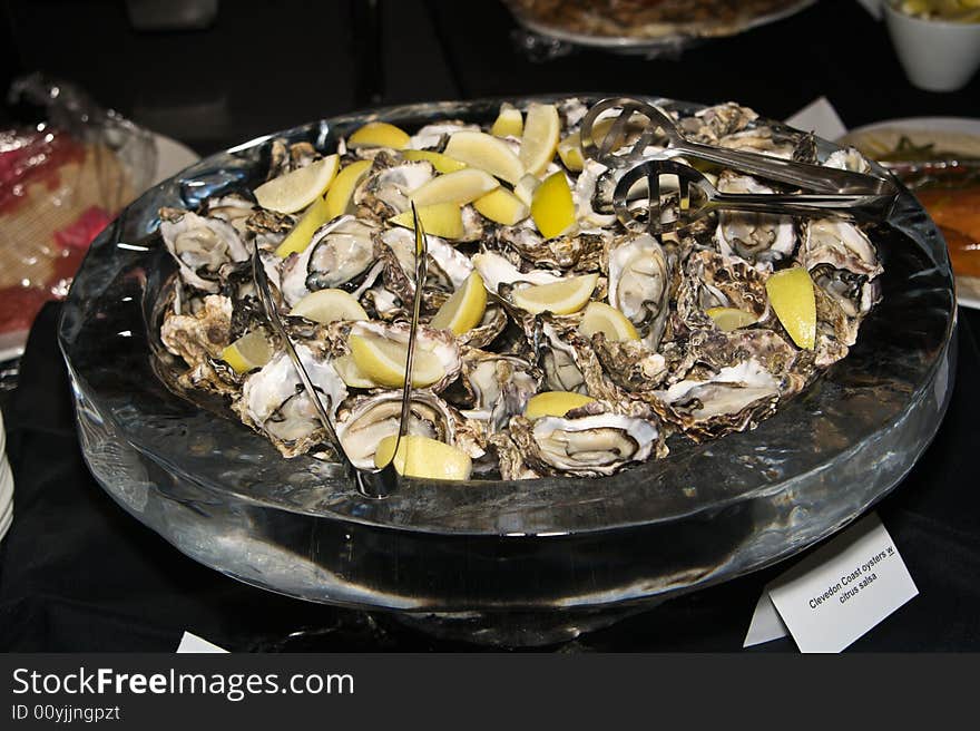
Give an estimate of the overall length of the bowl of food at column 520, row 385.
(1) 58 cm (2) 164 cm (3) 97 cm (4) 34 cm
(1)
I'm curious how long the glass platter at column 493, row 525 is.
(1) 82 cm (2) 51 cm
(2)
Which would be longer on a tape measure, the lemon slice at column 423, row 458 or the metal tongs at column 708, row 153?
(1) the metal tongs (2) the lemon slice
(1)
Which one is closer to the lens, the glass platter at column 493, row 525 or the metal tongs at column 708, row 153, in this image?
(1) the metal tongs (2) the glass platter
(2)
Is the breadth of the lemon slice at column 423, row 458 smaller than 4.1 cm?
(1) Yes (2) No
(1)
